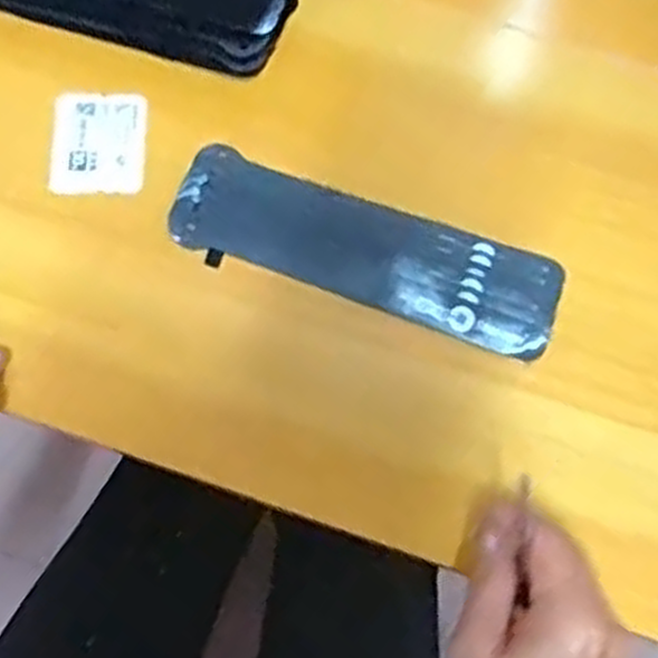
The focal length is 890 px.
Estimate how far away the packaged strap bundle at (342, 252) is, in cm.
46.1
